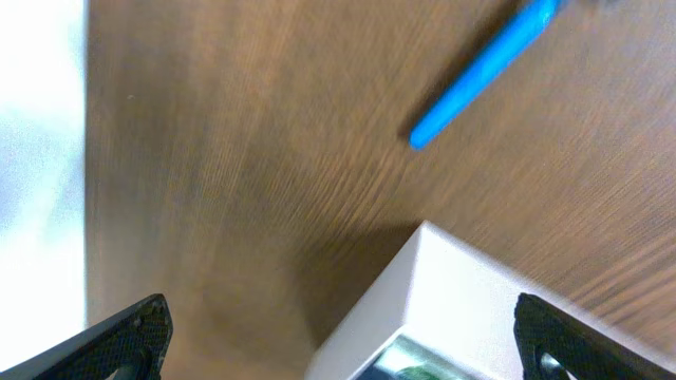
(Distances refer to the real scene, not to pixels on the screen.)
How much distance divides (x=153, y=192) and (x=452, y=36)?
0.273 meters

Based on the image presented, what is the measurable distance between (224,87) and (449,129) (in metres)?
0.152

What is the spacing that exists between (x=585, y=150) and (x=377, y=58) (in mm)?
124

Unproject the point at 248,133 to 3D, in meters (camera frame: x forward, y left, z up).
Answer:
(0.247, 0.062, 0.040)

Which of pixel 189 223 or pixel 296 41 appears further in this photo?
pixel 189 223

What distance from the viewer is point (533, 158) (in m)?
0.193

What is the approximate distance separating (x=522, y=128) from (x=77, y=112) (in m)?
0.334

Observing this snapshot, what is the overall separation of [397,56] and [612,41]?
0.100 metres

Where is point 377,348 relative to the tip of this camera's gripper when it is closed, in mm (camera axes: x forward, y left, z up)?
(76, -22, -45)

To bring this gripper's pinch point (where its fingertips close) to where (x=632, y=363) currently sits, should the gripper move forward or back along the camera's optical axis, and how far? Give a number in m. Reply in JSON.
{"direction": "back", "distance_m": 0.035}

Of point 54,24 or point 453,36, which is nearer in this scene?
point 453,36

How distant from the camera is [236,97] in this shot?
238 mm

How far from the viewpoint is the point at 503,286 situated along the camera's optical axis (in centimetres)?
21.2

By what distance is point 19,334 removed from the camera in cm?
37.1

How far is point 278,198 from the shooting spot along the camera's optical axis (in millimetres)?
265

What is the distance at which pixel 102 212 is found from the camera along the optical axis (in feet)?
1.139

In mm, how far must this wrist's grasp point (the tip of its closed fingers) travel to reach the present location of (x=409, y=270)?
113

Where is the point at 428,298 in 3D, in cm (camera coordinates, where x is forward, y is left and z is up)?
(17.5, -4.8, -5.6)

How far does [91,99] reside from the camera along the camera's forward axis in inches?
11.11

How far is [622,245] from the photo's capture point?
19.9cm

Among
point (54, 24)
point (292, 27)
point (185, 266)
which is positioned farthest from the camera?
point (185, 266)

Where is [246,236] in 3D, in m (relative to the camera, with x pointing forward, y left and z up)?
(0.296, 0.076, -0.041)

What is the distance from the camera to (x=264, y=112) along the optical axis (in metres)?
0.236

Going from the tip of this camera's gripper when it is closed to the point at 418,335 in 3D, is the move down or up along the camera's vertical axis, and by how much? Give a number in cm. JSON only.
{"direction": "down", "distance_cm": 3.2}

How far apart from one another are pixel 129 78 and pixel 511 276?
12.26 inches

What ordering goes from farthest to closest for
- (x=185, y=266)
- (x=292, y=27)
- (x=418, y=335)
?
(x=185, y=266), (x=292, y=27), (x=418, y=335)

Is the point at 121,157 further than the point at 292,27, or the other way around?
the point at 121,157
